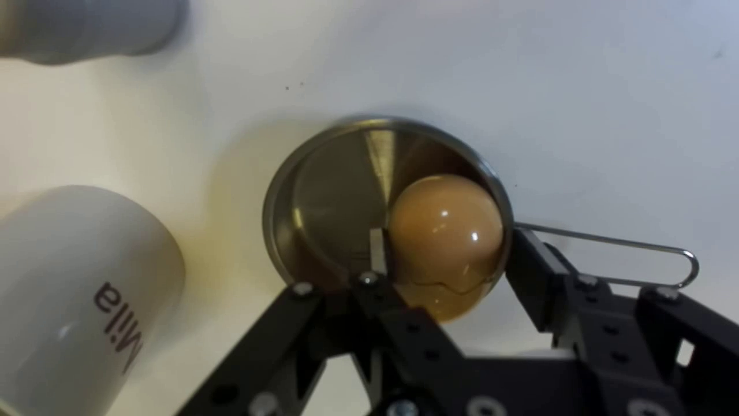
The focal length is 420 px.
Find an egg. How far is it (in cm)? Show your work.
Location: (447, 217)
Edges: (441, 174), (456, 318)
Span in the image = √((456 − 441)² + (318 − 174)²) = 145 px
True span ≈ 5.6 cm
Distance = focal length × true span ÷ span in the image = 420 × 5.6 ÷ 145 = 16.2 cm
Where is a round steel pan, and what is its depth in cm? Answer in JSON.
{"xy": [338, 201], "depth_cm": 18.3}
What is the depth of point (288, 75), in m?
0.164
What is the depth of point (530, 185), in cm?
18.0
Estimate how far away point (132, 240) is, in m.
0.181
